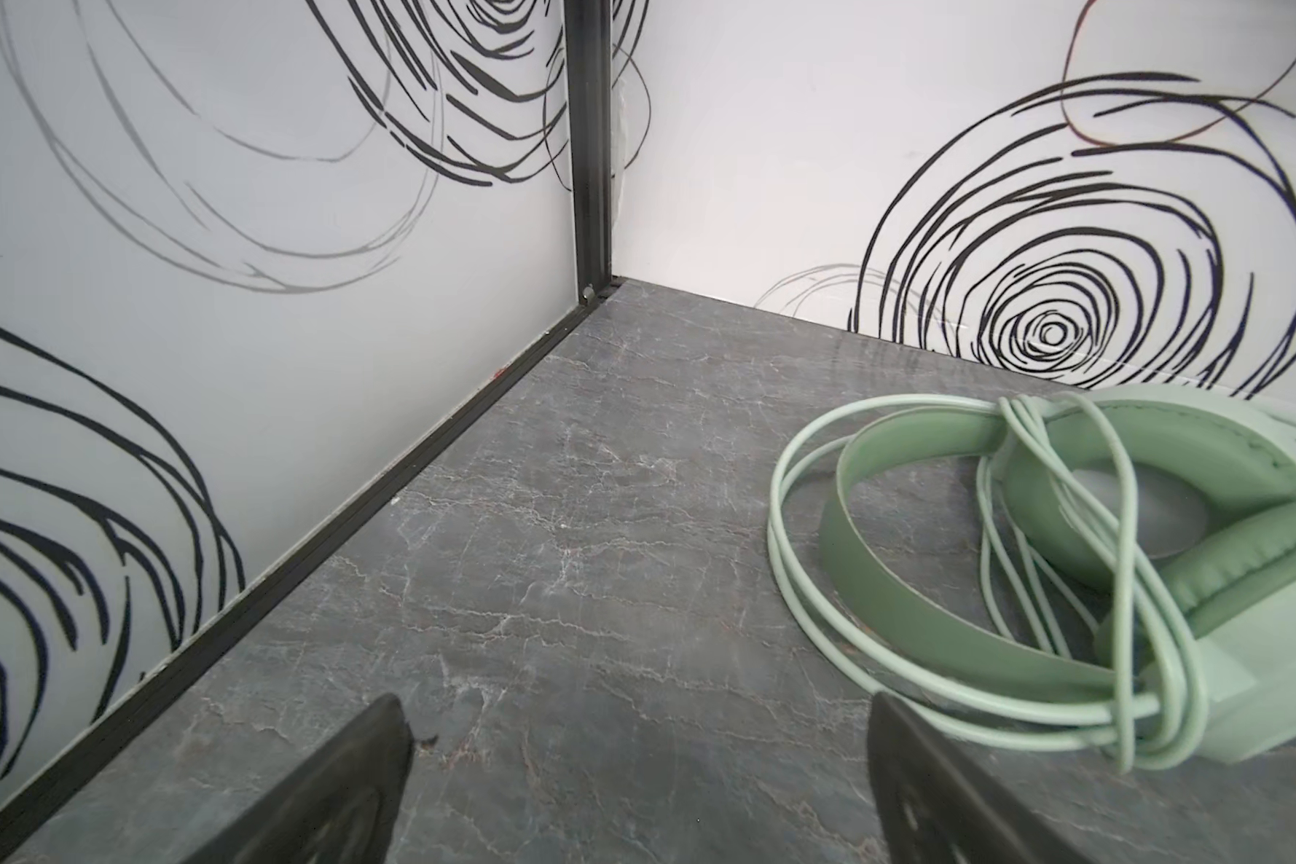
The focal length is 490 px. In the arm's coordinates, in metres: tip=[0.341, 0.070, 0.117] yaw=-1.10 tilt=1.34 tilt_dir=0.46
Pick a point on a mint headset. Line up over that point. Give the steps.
Mint headset: pixel (1151, 488)
Where the gripper would land: below the image
Gap right in the image: about 0.226 m
Gap up in the image: about 0.107 m
Image right, in the arm's axes = (cos(yaw), sin(yaw)) = (cos(-1.10), sin(-1.10)) = (0.454, -0.891)
Image up, in the arm's axes = (-sin(yaw), cos(yaw)) = (0.891, 0.454)
Move = gap right * image right + gap up * image up = 0.226 * (0.454, -0.891) + 0.107 * (0.891, 0.454) = (0.198, -0.153) m
Goal = tip + move = (0.341, 0.070) + (0.198, -0.153) = (0.539, -0.083) m
Distance to move = sqrt(0.198^2 + (-0.153)^2) = 0.250 m
Lined up to begin with (within 0.02 m)? 0.250 >= 0.02, so no
